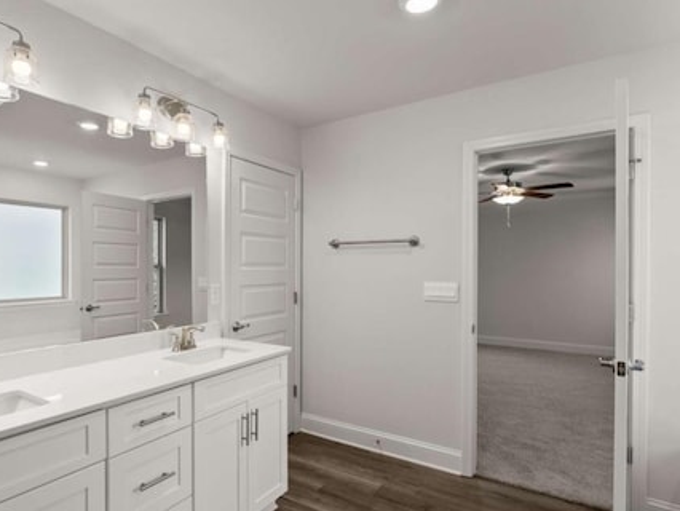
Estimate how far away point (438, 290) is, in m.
2.746
